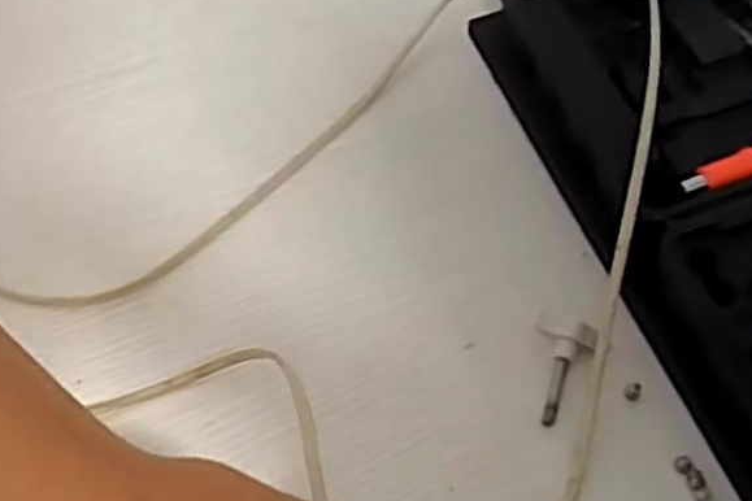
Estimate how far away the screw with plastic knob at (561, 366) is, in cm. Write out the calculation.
Endpoints: (545, 318), (549, 427)
Real span: about 4.8 cm
Span in pixels = sqrt((549 - 545)^2 + (427 - 318)^2) = 109 px
Focal length: about 940 px
Depth = focal length * real span / span in pixels = 940 * 4.8 / 109 = 41.4 cm
